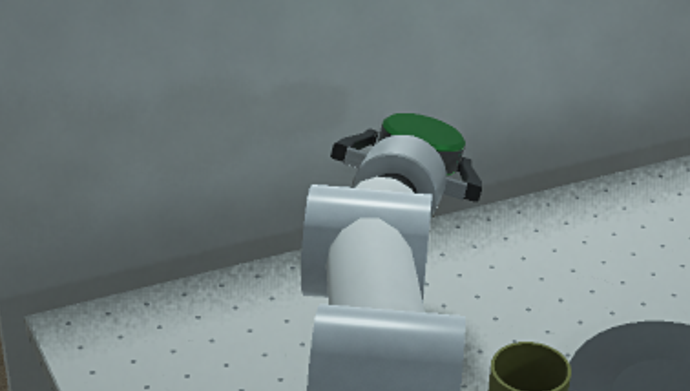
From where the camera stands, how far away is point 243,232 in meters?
1.665

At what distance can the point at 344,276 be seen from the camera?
3.547ft

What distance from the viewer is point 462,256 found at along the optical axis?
1.602m

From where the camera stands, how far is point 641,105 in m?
1.824

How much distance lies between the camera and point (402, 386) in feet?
3.069

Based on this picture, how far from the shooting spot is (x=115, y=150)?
153.5 centimetres
